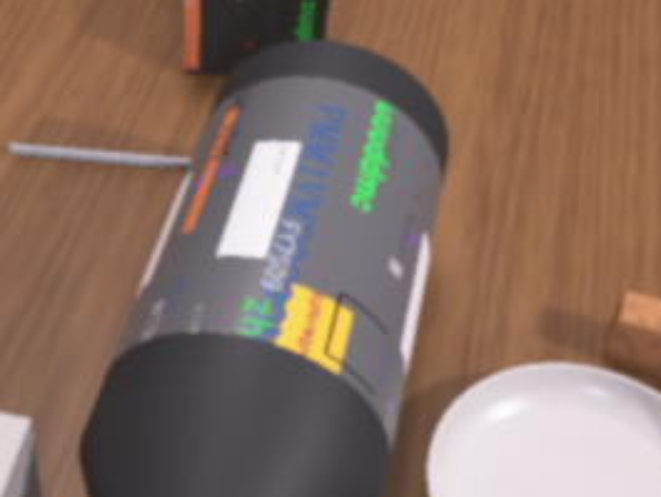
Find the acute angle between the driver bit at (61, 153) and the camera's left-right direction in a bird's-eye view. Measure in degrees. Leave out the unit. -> 2
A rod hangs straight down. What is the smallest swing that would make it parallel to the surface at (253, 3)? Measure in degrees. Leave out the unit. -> 2
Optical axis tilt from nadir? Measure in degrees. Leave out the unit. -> 43
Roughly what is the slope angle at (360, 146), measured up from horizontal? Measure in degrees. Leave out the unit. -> 20
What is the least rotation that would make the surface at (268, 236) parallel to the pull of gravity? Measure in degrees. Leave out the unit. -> 85
